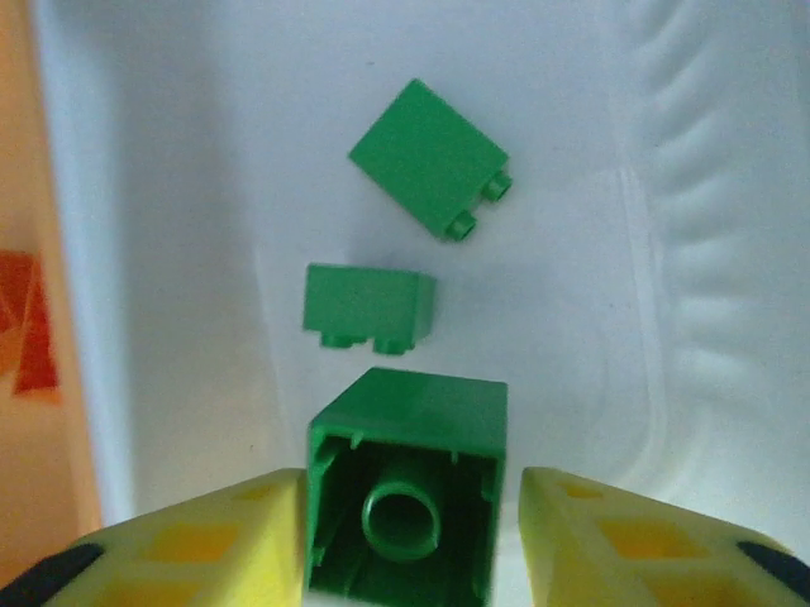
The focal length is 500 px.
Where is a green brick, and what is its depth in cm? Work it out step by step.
Position in the image: (352, 304)
Opposite edges: (366, 339), (372, 269)
Size in pixels = √((372 - 366)² + (339 - 269)²) = 70 px
Physical size ≈ 2.0 cm
Distance = focal length × physical size / size in pixels = 500 × 2.0 / 70 = 14.3 cm
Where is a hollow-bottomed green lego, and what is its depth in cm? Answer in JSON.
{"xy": [411, 426], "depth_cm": 8.6}
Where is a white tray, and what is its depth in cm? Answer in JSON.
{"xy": [630, 287], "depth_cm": 15.1}
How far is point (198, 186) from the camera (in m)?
0.154
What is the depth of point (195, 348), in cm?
14.5
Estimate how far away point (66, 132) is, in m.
0.116
